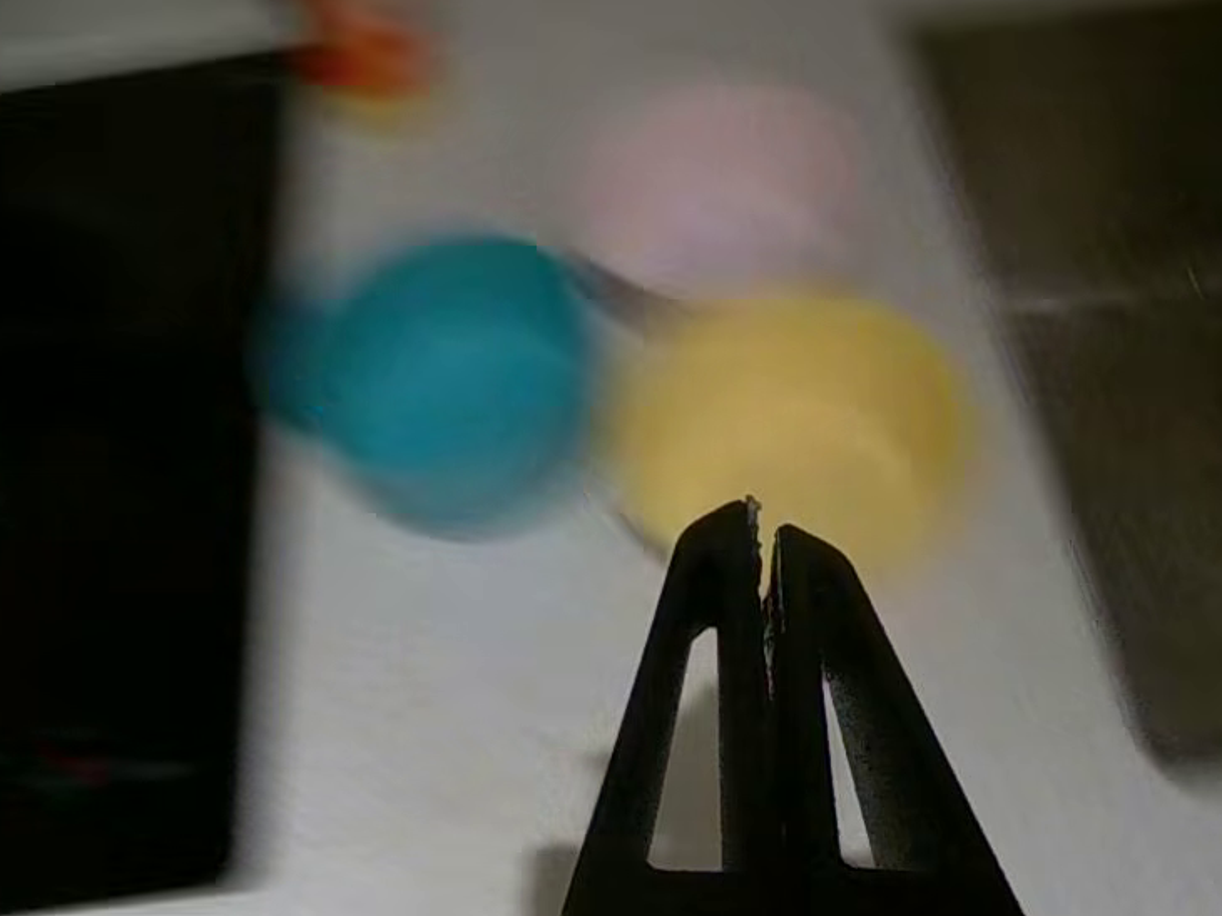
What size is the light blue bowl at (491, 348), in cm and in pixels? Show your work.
Physical size ≈ 12.2 cm
Edges: (361, 485), (565, 271)
Size in pixels = √((565 - 361)² + (485 - 271)²) = 296 px
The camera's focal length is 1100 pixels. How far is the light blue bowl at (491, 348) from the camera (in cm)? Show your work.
Depth = focal length × physical size / size in pixels = 1100 × 12.2 / 296 = 45.3 cm
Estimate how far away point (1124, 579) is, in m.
0.373
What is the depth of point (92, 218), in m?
0.544
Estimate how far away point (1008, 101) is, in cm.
52.0
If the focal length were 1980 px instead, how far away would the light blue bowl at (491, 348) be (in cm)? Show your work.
Depth = focal length × physical size / size in pixels = 1980 × 12.2 / 296 = 81.6 cm
